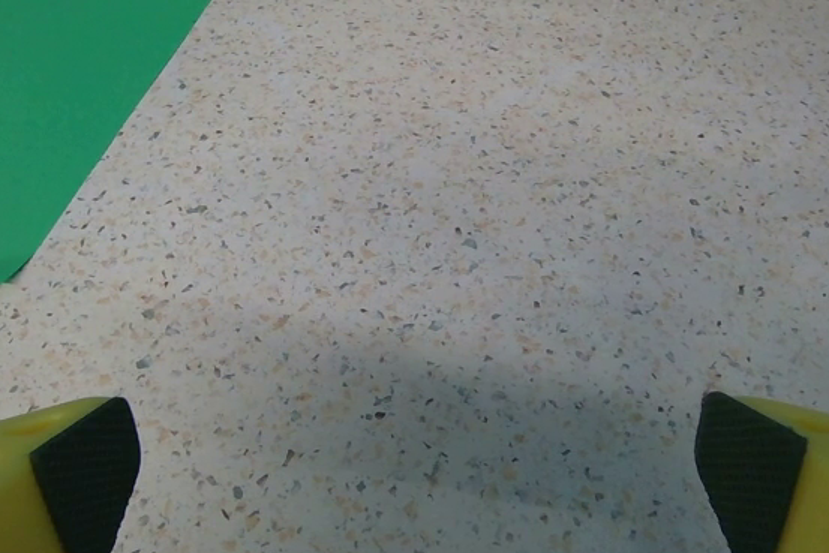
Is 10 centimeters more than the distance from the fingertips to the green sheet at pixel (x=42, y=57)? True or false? False.
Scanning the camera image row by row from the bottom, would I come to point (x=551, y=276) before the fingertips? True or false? False.
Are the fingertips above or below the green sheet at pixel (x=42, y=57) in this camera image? Below.
